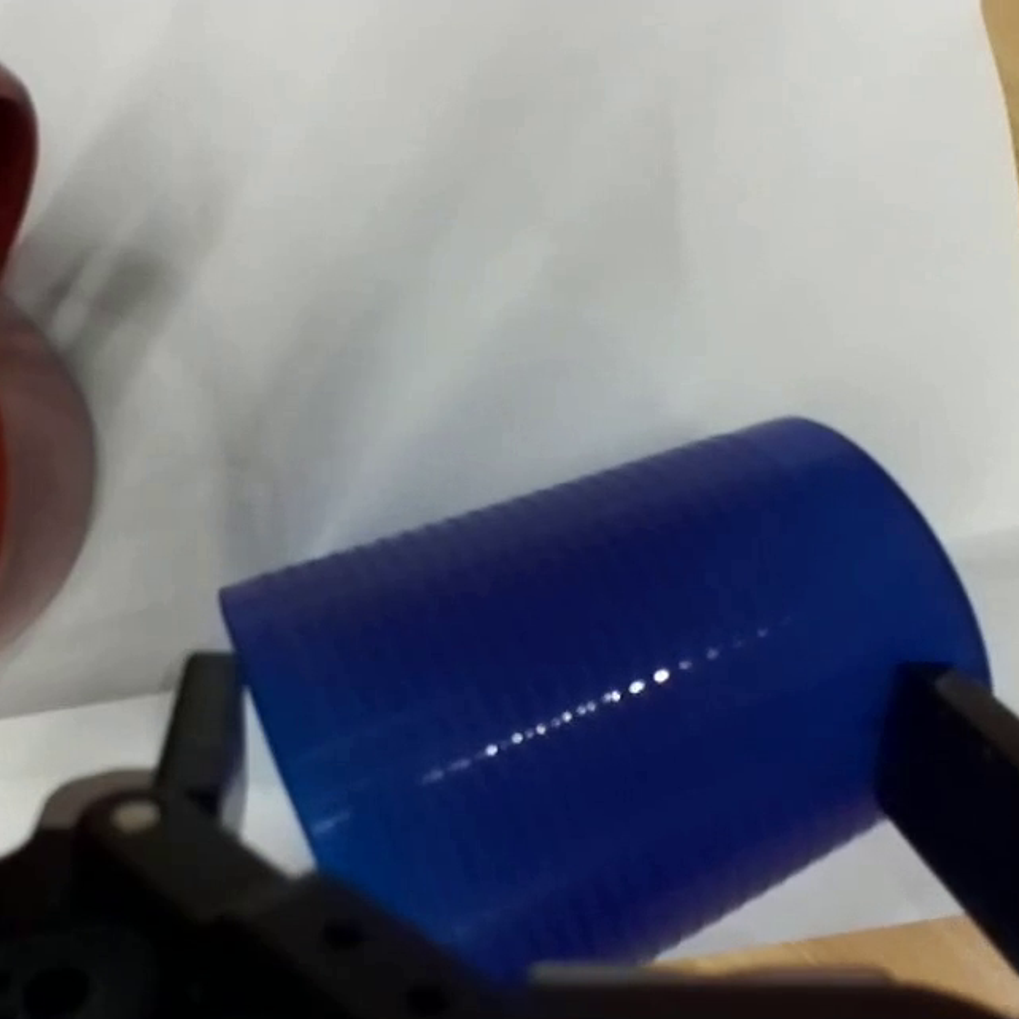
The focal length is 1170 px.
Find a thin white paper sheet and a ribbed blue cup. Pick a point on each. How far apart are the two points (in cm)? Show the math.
Thin white paper sheet: pixel (466, 244), depth ≈ 22.0 cm
Ribbed blue cup: pixel (573, 681), depth ≈ 14.6 cm
Difference across the image ≈ 7.6 cm
Depth difference = 22.0 − 14.6 = 7.4 cm
Total distance = √(difference across the image² + depth difference²) = √(7.6² + 7.4²) = 10.6 cm
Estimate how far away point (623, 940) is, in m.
0.149
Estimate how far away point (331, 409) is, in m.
0.223
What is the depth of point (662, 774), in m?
0.146
